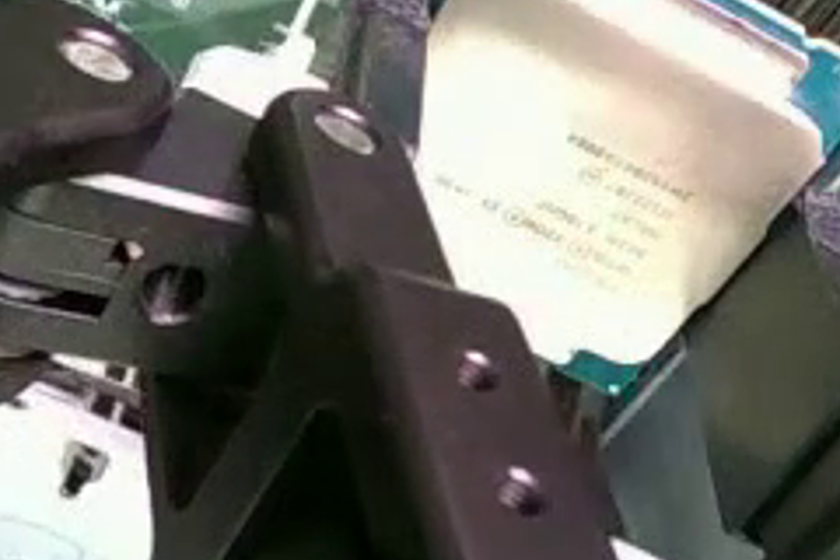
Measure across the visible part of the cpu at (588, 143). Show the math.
True span ≈ 4.3 cm
Edges: (429, 53), (758, 240)
Span in the image = √((758 − 429)² + (240 − 53)²) = 378 px
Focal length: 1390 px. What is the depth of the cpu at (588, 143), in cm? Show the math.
Depth = focal length × true span ÷ span in the image = 1390 × 4.3 ÷ 378 = 15.8 cm
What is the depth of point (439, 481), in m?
0.077
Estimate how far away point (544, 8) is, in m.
0.139
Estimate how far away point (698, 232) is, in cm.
15.5
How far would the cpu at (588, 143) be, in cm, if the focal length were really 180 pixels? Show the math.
Depth = focal length × true span ÷ span in the image = 180 × 4.3 ÷ 378 = 2.0 cm
